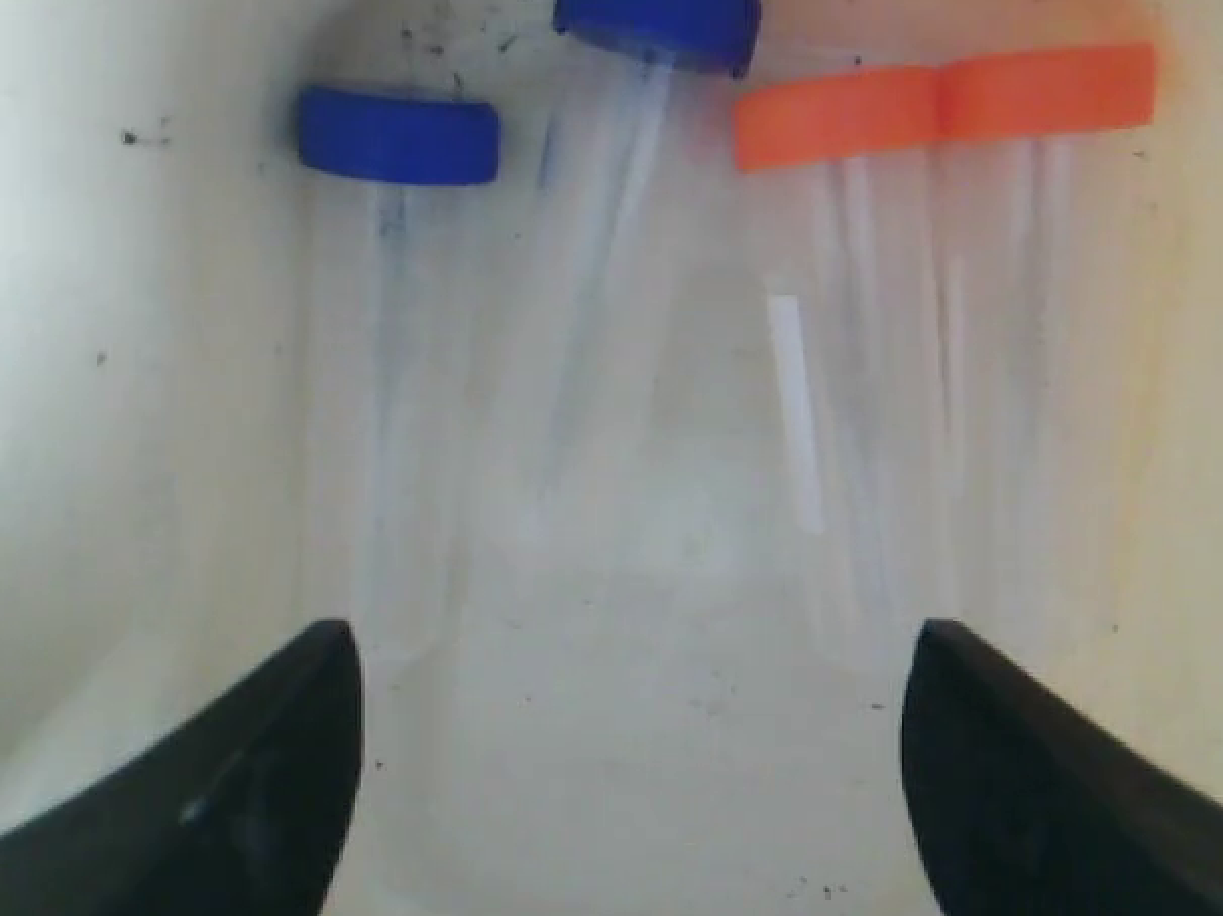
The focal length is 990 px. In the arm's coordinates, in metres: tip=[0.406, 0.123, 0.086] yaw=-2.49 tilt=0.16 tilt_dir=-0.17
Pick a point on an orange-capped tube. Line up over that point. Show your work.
Orange-capped tube: at (1042, 158)
Going straight down, the gripper lands at: (681, 480)
Gap right in the image ~ 0.066 m
Gap up in the image ~ 0.067 m
Image right, in the arm's axes = (cos(yaw), sin(yaw)) = (cos(-2.49), sin(-2.49)) = (-0.795, -0.606)
Image up, in the arm's axes = (-sin(yaw), cos(yaw)) = (0.606, -0.795)
Move = gap right * image right + gap up * image up = 0.066 * (-0.795, -0.606) + 0.067 * (0.606, -0.795) = (-0.012, -0.093) m
Target = tip + move = (0.406, 0.123) + (-0.012, -0.093) = (0.394, 0.030) m
Distance to move = sqrt((-0.012)**2 + (-0.093)**2) = 0.094 m
Already lined up (within 0.02 m)? 0.094 >= 0.02, so no
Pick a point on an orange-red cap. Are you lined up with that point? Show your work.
Orange-red cap: at (876, 109)
Going straight down, the gripper lands at: (681, 480)
Gap right in the image ~ 0.032 m
Gap up in the image ~ 0.073 m
Image right, in the arm's axes = (cos(yaw), sin(yaw)) = (cos(-2.49), sin(-2.49)) = (-0.795, -0.606)
Image up, in the arm's axes = (-sin(yaw), cos(yaw)) = (0.606, -0.795)
Move = gap right * image right + gap up * image up = 0.032 * (-0.795, -0.606) + 0.073 * (0.606, -0.795) = (0.019, -0.077) m
Target = tip + move = (0.406, 0.123) + (0.019, -0.077) = (0.425, 0.046) m
Distance to move = sqrt(0.019**2 + (-0.077)**2) = 0.079 m
Lined up (within 0.02 m)? 0.079 >= 0.02, so no
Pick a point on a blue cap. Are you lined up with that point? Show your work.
Blue cap: at (410, 138)
Going straight down, the gripper lands at: (681, 480)
Gap right in the image ~ -0.046 m
Gap up in the image ~ 0.067 m
Image right, in the arm's axes = (cos(yaw), sin(yaw)) = (cos(-2.49), sin(-2.49)) = (-0.795, -0.606)
Image up, in the arm's axes = (-sin(yaw), cos(yaw)) = (0.606, -0.795)
Move = gap right * image right + gap up * image up = -0.046 * (-0.795, -0.606) + 0.067 * (0.606, -0.795) = (0.077, -0.025) m
Target = tip + move = (0.406, 0.123) + (0.077, -0.025) = (0.483, 0.098) m
Distance to move = sqrt(0.077**2 + (-0.025)**2) = 0.081 m
Lined up (within 0.02 m)? 0.081 >= 0.02, so no
